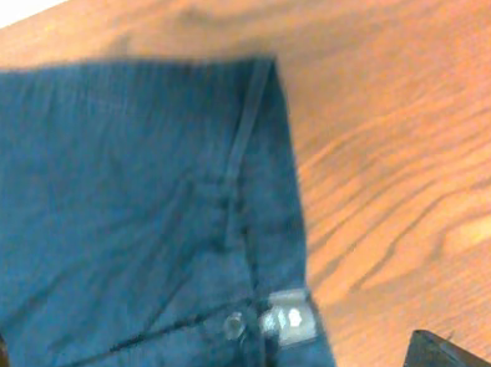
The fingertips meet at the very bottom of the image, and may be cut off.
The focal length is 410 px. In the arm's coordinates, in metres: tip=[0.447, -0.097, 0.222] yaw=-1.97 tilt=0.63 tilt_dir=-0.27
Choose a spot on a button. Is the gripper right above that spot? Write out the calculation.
Button: pixel (233, 324)
Where the gripper would land: (231, 319)
Gap right in the image ~ 0.002 m
Gap up in the image ~ -0.004 m
Image right, in the arm's axes = (cos(yaw), sin(yaw)) = (cos(-1.97), sin(-1.97)) = (-0.389, -0.921)
Image up, in the arm's axes = (-sin(yaw), cos(yaw)) = (0.921, -0.389)
Move = gap right * image right + gap up * image up = 0.002 * (-0.389, -0.921) + (-0.004) * (0.921, -0.389) = (-0.004, 0.000) m
Goal = tip + move = (0.447, -0.097) + (-0.004, 0.000) = (0.443, -0.097) m
Distance to move = sqrt((-0.004)**2 + 0.000**2) = 0.004 m
Lined up (within 0.02 m)? 0.004 < 0.02, so yes
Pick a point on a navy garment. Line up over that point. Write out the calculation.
Navy garment: pixel (55, 205)
Where the gripper would land: (231, 319)
Gap right in the image ~ -0.151 m
Gap up in the image ~ 0.094 m
Image right, in the arm's axes = (cos(yaw), sin(yaw)) = (cos(-1.97), sin(-1.97)) = (-0.389, -0.921)
Image up, in the arm's axes = (-sin(yaw), cos(yaw)) = (0.921, -0.389)
Move = gap right * image right + gap up * image up = -0.151 * (-0.389, -0.921) + 0.094 * (0.921, -0.389) = (0.145, 0.103) m
Goal = tip + move = (0.447, -0.097) + (0.145, 0.103) = (0.592, 0.006) m
Distance to move = sqrt(0.145**2 + 0.103**2) = 0.178 m
Lined up before moving (within 0.02 m)? 0.178 >= 0.02, so no
